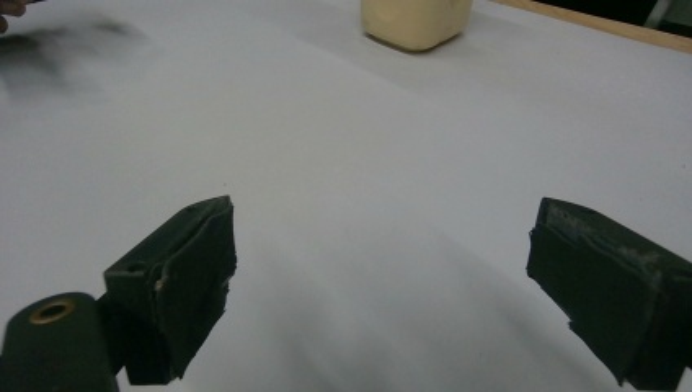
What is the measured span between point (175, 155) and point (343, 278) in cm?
13.8

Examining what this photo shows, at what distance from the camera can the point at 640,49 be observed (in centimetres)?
30.9

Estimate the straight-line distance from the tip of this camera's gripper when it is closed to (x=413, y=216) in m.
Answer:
0.077

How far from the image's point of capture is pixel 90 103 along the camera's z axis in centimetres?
26.9

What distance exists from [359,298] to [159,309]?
103 mm

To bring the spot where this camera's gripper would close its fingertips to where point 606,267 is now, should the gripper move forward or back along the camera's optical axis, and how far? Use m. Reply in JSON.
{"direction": "back", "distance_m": 0.043}

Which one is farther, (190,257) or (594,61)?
(594,61)

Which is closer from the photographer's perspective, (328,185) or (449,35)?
(328,185)

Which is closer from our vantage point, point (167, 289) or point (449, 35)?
point (167, 289)

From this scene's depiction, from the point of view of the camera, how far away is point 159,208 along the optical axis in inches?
7.58

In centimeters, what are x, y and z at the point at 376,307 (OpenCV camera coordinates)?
(1.3, 4.7, 15.0)

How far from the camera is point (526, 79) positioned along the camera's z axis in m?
0.278

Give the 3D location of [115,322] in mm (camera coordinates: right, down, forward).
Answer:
(-40, 22, 61)

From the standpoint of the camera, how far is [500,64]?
294mm

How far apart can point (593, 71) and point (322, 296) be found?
28.7 cm

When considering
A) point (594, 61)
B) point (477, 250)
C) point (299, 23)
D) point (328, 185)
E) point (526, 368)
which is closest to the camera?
point (526, 368)

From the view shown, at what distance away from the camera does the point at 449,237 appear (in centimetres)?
17.4

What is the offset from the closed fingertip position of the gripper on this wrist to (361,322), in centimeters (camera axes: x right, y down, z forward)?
(-0.2, 4.6, 3.3)

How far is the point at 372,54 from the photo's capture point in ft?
1.025

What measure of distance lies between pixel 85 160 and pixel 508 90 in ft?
0.970

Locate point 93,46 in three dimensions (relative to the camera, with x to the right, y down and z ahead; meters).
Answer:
(-0.242, -0.143, 0.338)

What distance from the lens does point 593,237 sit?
7.2 centimetres

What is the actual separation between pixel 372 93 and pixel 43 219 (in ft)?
0.716

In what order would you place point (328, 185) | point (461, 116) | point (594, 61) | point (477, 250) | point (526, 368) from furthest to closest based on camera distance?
point (594, 61) → point (461, 116) → point (328, 185) → point (477, 250) → point (526, 368)

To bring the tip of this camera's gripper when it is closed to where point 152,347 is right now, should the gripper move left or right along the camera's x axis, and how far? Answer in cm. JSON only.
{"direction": "left", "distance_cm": 4.3}

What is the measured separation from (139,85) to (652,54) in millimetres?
430

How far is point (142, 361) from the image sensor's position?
0.063m
